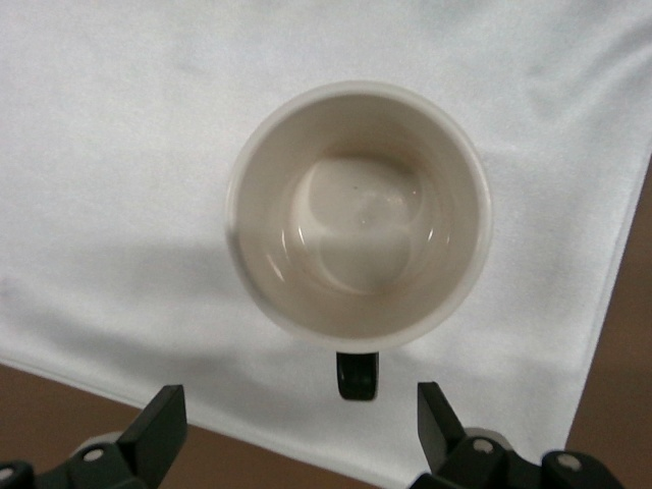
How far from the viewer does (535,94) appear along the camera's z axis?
0.202 metres

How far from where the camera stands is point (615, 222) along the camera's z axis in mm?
198

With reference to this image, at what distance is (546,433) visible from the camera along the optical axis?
203mm

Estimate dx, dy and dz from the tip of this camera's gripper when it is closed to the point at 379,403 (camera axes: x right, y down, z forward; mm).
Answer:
(39, 28, 54)

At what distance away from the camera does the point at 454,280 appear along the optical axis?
193mm

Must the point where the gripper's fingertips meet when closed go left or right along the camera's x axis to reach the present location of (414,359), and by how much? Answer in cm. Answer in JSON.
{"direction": "right", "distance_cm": 5.8}

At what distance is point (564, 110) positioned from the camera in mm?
200

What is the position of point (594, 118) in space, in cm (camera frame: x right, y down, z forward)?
(13.5, -6.4, 19.7)

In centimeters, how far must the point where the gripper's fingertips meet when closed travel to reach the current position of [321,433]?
7.4

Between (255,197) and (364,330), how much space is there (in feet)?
0.251

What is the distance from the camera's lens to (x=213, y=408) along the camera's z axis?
23.1cm

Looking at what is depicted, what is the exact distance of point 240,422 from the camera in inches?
9.02

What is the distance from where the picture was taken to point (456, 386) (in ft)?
0.693

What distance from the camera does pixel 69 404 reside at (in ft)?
0.846

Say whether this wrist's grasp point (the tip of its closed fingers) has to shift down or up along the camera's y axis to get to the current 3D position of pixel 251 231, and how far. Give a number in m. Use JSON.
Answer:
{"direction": "up", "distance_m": 0.066}

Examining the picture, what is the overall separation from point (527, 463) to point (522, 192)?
0.142 m

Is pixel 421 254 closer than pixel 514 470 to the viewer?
No

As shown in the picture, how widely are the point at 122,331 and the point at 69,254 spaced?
0.061 m

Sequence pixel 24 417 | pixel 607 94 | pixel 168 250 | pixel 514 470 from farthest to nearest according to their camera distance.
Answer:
pixel 24 417
pixel 168 250
pixel 607 94
pixel 514 470

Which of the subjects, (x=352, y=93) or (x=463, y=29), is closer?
(x=352, y=93)

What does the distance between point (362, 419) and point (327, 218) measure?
114 millimetres

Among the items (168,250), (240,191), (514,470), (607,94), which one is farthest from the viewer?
(168,250)

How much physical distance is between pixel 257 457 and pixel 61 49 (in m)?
0.281

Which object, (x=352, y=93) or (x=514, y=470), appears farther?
(x=352, y=93)

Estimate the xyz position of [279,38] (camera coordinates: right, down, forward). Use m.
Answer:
(-0.028, -0.119, 0.224)

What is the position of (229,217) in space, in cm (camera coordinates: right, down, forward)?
(-4.0, -1.1, 15.8)

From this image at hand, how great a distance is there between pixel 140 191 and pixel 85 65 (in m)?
0.086
